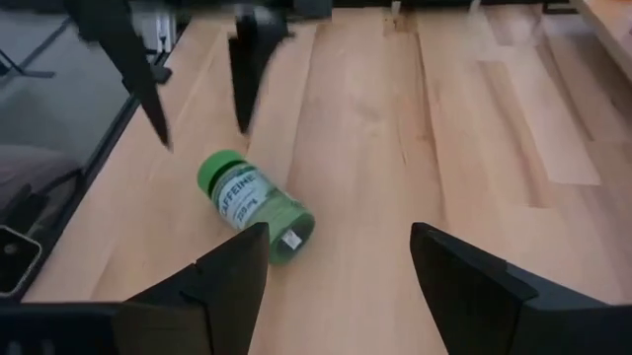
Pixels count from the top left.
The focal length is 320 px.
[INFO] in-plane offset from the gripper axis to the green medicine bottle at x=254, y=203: 54 millimeters to the left; 42 millimeters down.
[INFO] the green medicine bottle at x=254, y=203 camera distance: 231 millimeters.
